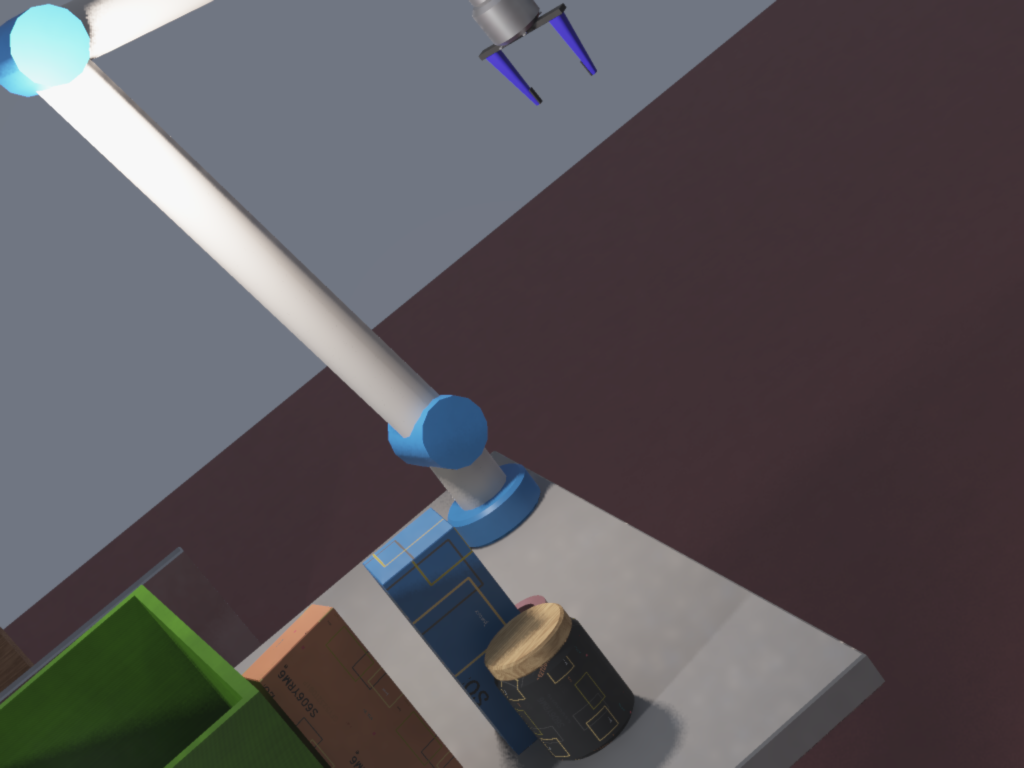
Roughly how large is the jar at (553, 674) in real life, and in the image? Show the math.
Real span ≈ 12.0 cm
Opposite edges: (512, 620), (607, 744)
Apparent span = √((607 − 512)² + (744 − 620)²) = 156 px
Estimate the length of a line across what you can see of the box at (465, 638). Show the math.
Real span ≈ 7.3 cm
Opposite edges: (439, 659), (511, 601)
Apparent span = √((511 − 439)² + (659 − 601)²) = 92 px
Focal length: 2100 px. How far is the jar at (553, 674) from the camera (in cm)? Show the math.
Distance from the camera = focal length × real span ÷ apparent span = 2100 × 12.0 ÷ 156 = 161.5 cm
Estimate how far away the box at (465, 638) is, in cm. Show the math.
Distance from the camera = focal length × real span ÷ apparent span = 2100 × 7.3 ÷ 92 = 166.6 cm
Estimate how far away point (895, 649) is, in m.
3.177
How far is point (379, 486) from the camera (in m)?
5.169
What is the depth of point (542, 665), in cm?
158.2
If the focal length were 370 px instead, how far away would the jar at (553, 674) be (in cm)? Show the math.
Distance from the camera = focal length × real span ÷ apparent span = 370 × 12.0 ÷ 156 = 28.5 cm
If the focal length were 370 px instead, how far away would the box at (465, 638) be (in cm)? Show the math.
Distance from the camera = focal length × real span ÷ apparent span = 370 × 7.3 ÷ 92 = 29.4 cm
